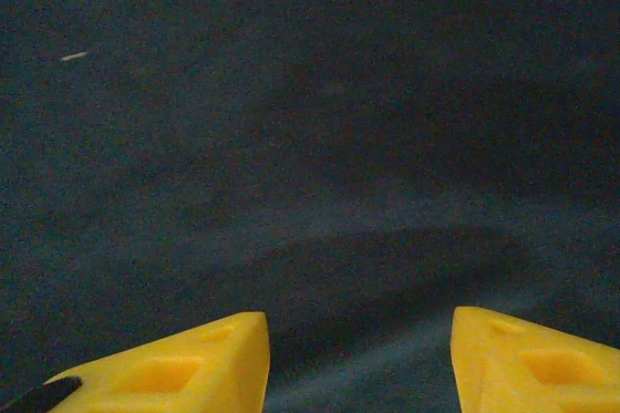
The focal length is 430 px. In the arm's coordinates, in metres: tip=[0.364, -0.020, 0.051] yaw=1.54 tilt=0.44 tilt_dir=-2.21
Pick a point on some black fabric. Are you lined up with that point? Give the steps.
Black fabric: at (355, 121)
Where the gripper would land: (403, 264)
Gap right in the image ≈ -0.014 m
Gap up in the image ≈ 0.042 m
Image right, in the arm's axes = (cos(yaw), sin(yaw)) = (cos(1.54), sin(1.54)) = (0.031, 1.000)
Image up, in the arm's axes = (-sin(yaw), cos(yaw)) = (-1.000, 0.031)
Move = gap right * image right + gap up * image up = -0.014 * (0.031, 1.000) + 0.042 * (-1.000, 0.031) = (-0.042, -0.013) m
New position = tip + move = (0.364, -0.020) + (-0.042, -0.013) = (0.322, -0.033) m
Length of the move = sqrt((-0.042)^2 + (-0.013)^2) = 0.044 m
Lined up (within 0.02 m)? 0.044 >= 0.02, so no
